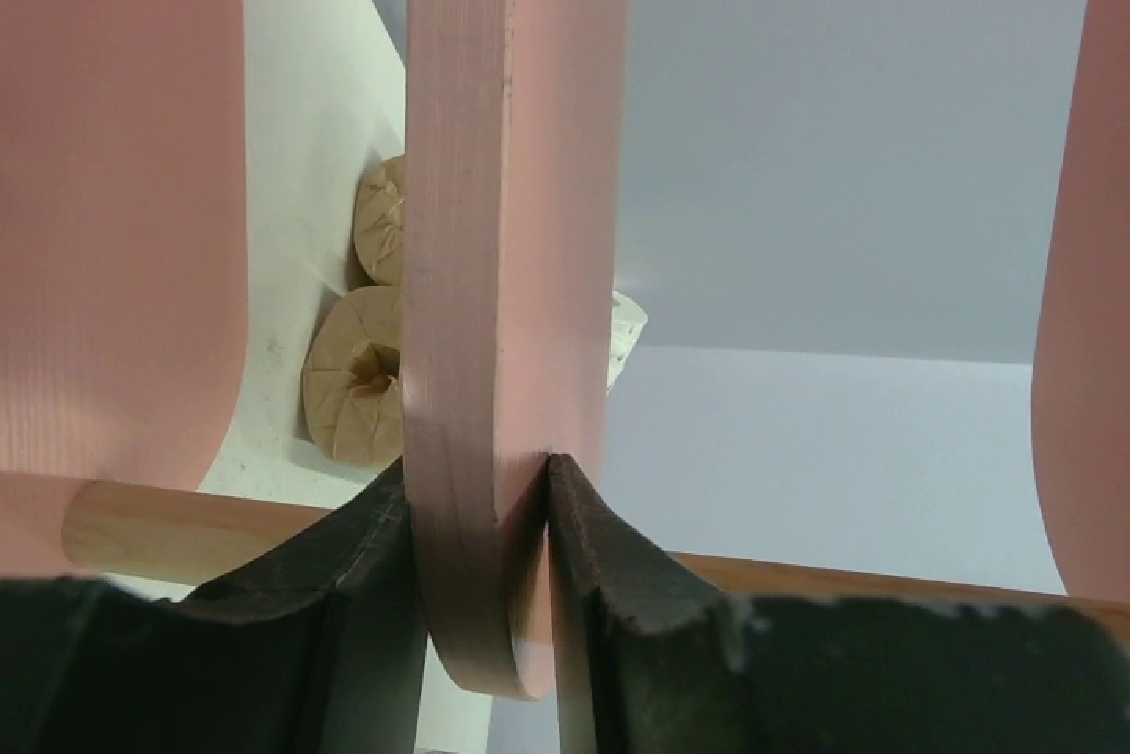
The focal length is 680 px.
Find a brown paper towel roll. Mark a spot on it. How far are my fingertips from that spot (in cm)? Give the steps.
Where the fingertips would meet: at (490, 463), depth: about 14.9 cm
Brown paper towel roll: at (349, 376), depth: about 39.6 cm
Ahead = object depth - fingertip depth = 39.6 - 14.9 = 24.7 cm
Right of the fingertips: about -9.1 cm
Down from the fingertips: about -2.2 cm
Total distance = sqrt(ahead^2 + right^2 + down^2) = sqrt(24.7^2 + (-9.1)^2 + (-2.2)^2) = 26.4 cm
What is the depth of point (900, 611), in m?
0.033
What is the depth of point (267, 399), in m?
0.373
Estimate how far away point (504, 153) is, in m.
0.091
